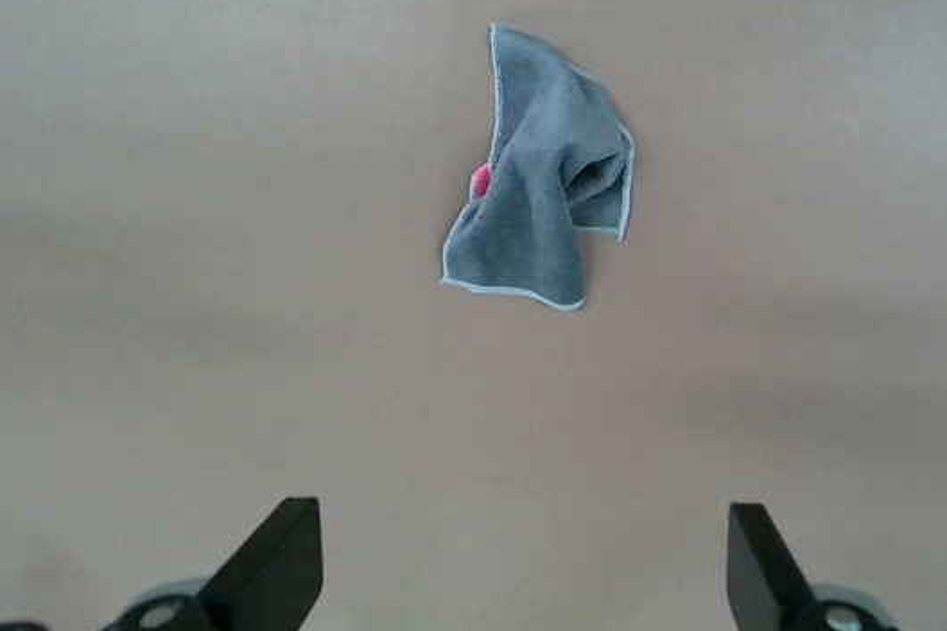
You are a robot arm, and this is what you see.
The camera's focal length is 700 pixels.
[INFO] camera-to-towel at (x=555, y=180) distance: 513 mm.
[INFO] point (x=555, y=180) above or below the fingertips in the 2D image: Above.
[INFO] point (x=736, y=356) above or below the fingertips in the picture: Above.
